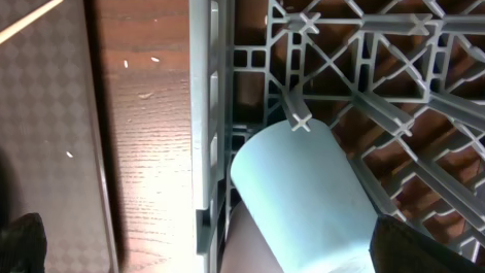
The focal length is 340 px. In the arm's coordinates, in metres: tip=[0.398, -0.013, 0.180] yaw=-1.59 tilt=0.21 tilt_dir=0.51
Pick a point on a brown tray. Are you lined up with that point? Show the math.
Brown tray: at (6, 118)
Where the gripper would land: (239, 109)
Gap right in the image ≈ -0.215 m
Gap up in the image ≈ -0.016 m
Image right, in the arm's axes = (cos(yaw), sin(yaw)) = (cos(-1.59), sin(-1.59)) = (-0.019, -1.000)
Image up, in the arm's axes = (-sin(yaw), cos(yaw)) = (1.000, -0.019)
Move = gap right * image right + gap up * image up = -0.215 * (-0.019, -1.000) + (-0.016) * (1.000, -0.019) = (-0.012, 0.215) m
Goal = tip + move = (0.398, -0.013) + (-0.012, 0.215) = (0.386, 0.202) m
Length of the move = sqrt((-0.012)^2 + 0.215^2) = 0.215 m
Lined up (within 0.02 m)? 0.215 >= 0.02, so no
